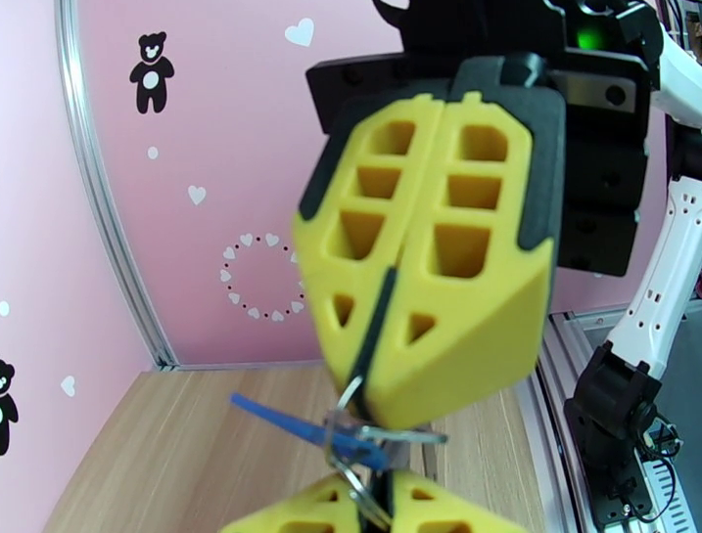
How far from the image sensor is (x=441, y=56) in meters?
0.104

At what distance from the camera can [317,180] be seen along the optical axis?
8.7cm

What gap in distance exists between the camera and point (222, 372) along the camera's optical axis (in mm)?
699

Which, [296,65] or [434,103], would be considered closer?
[434,103]

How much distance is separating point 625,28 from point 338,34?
47.4 cm

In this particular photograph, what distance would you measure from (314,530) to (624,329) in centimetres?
36.7

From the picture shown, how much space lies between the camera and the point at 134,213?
0.705m

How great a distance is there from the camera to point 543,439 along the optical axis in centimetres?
43.1

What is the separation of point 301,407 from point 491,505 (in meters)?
0.312

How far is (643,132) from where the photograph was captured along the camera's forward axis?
0.292 ft

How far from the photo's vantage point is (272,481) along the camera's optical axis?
45.8 centimetres

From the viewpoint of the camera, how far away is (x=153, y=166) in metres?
0.661

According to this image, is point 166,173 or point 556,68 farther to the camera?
point 166,173

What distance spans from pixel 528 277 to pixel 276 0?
24.69 inches

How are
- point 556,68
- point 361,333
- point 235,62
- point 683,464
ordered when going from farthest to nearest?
point 235,62, point 683,464, point 556,68, point 361,333

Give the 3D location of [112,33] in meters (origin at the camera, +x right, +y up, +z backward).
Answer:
(-0.453, 0.441, -0.560)

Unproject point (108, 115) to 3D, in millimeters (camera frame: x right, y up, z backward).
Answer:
(-464, 291, -631)
